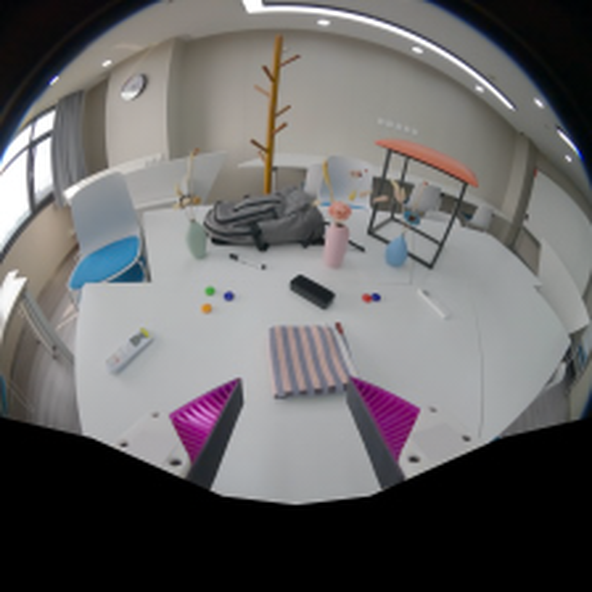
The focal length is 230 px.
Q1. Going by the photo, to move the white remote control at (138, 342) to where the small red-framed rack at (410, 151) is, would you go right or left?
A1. right

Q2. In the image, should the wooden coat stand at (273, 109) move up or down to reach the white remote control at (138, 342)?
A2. down

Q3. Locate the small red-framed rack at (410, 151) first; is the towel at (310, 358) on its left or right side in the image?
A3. left

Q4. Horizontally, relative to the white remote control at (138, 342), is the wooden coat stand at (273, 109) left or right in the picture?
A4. right

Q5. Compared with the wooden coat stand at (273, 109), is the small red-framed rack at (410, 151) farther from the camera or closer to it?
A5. closer

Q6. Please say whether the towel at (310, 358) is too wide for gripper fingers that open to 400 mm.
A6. no

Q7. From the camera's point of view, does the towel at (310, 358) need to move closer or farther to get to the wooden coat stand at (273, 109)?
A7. farther

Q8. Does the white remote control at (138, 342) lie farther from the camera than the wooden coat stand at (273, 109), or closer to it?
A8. closer

